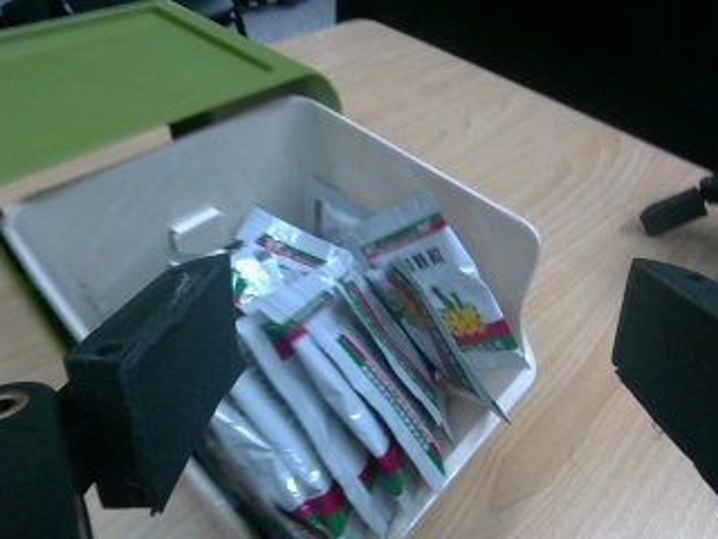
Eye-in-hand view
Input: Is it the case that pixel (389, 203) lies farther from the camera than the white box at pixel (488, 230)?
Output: yes
